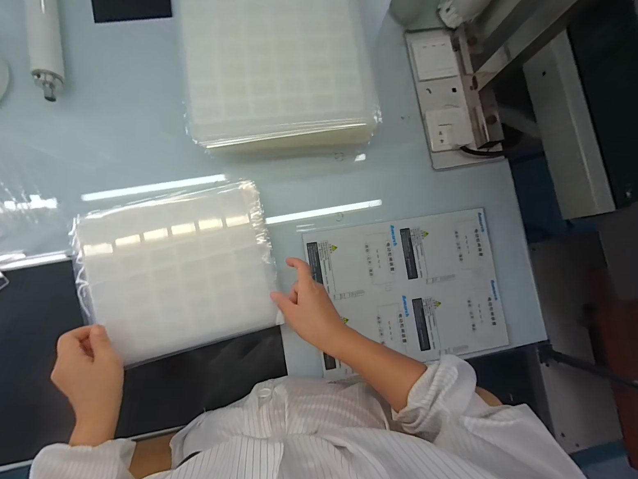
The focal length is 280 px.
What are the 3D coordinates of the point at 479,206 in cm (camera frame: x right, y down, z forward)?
(32.4, -6.6, 56.2)

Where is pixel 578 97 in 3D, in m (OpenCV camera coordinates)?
(0.561, -0.306, 0.601)

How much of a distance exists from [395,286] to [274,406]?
297mm

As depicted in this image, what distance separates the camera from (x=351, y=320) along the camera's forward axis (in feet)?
1.688

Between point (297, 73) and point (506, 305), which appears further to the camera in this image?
point (506, 305)

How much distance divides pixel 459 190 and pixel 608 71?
971 millimetres

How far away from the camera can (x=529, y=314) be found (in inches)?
21.40

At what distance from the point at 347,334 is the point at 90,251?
0.403 m

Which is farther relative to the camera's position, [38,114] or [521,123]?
[521,123]

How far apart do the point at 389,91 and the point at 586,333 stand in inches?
39.56

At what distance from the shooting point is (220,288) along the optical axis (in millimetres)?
438

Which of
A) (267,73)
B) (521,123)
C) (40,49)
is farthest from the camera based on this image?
(521,123)

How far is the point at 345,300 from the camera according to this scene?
51.6 cm

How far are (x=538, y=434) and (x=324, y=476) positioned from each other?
20.8 cm

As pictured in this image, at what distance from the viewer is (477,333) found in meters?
0.537

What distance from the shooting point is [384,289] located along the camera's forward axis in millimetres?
526

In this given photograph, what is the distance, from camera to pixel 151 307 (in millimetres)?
422

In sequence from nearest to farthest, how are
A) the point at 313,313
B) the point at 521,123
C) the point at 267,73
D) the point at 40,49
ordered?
the point at 313,313, the point at 267,73, the point at 40,49, the point at 521,123

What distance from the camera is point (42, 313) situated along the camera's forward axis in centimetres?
51.9

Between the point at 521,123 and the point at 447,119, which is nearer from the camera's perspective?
the point at 447,119

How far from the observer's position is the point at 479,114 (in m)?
0.582

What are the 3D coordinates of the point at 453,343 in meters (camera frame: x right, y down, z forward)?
(0.256, 0.198, 0.529)

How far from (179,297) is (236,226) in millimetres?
138
